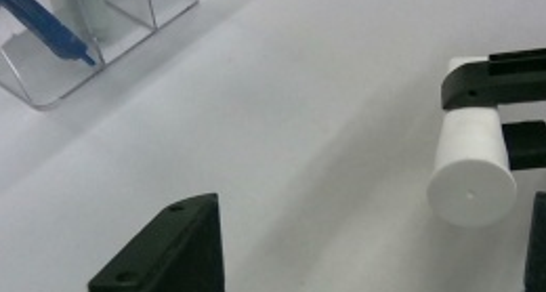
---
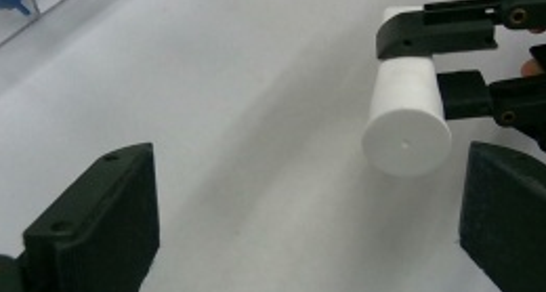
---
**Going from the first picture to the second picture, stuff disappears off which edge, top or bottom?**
Top

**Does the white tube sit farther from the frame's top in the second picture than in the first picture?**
No

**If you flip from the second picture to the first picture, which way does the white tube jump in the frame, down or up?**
Down

